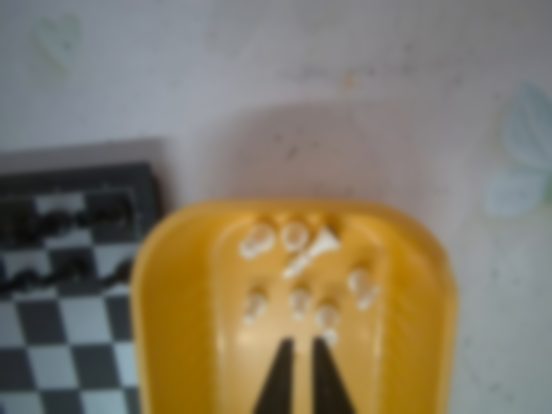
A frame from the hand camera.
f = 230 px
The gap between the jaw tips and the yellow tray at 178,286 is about 94 mm.
